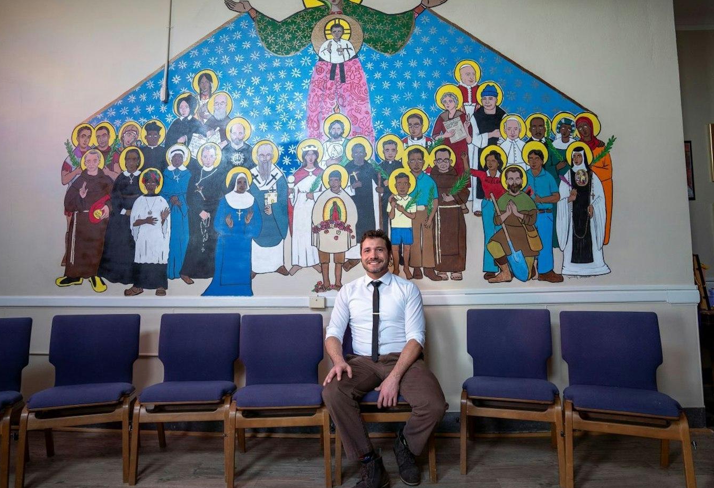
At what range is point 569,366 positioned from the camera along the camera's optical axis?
10.7ft

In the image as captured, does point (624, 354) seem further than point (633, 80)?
No

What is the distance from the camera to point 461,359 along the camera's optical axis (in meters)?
3.72

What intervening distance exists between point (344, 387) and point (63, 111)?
340 cm

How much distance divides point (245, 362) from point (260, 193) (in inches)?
52.6

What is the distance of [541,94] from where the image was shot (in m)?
3.82

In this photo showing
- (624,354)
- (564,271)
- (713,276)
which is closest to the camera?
(624,354)

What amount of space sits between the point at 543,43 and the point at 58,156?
166 inches

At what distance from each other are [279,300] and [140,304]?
45.4 inches

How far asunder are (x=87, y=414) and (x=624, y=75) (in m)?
4.71

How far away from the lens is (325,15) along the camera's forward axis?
12.9 feet

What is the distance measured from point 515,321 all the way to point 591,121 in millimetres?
1775

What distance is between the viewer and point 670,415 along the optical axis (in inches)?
101

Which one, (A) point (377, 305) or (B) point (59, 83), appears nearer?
(A) point (377, 305)

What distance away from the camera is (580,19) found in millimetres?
3867

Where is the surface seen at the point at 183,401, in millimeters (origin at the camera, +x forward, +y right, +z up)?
(2986, -1102, -1001)

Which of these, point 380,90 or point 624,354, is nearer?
point 624,354

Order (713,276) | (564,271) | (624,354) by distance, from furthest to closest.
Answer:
(713,276)
(564,271)
(624,354)

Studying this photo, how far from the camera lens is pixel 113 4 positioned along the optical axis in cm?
408

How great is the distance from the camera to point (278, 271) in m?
3.80

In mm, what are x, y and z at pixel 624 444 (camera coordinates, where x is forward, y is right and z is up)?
(3380, 1925, -1442)

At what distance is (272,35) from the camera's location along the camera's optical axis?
3951 millimetres

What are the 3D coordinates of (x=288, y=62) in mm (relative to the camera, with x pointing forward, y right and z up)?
(3930, -578, 1530)
